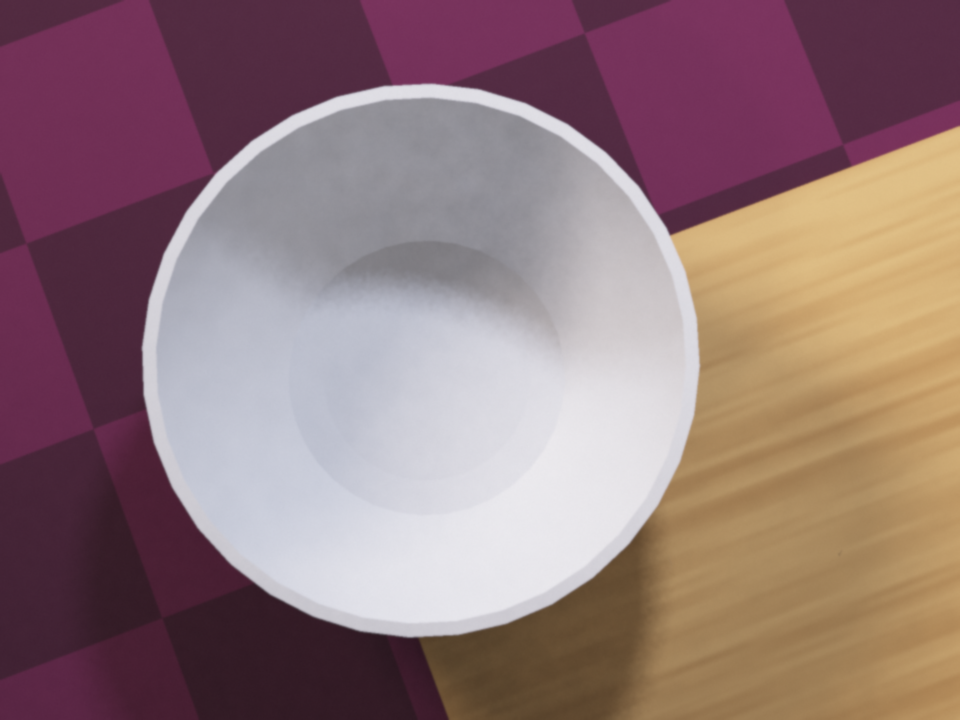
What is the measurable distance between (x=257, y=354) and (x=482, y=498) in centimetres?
6.3

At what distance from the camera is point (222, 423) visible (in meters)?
0.571

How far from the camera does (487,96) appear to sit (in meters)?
0.557

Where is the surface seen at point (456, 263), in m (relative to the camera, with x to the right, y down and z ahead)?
(-0.006, -0.023, 0.591)

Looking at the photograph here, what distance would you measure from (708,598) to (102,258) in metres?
0.167

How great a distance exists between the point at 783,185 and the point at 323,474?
0.131 m

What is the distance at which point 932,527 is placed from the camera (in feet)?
1.922

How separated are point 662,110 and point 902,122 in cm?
5.8

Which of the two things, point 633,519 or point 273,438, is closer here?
point 633,519

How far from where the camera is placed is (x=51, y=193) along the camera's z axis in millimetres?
600

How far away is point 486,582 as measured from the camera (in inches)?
22.10

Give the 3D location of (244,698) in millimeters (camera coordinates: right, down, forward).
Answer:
(-56, 80, 584)

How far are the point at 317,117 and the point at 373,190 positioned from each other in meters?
0.032

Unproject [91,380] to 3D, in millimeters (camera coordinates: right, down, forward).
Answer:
(-93, 5, 594)

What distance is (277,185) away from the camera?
570 millimetres

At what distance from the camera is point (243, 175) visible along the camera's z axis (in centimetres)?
55.8

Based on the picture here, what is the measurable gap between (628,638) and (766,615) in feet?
0.108

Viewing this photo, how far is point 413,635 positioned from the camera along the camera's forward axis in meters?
0.542

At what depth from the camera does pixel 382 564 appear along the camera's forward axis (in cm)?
57.0

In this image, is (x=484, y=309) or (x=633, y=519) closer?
(x=633, y=519)
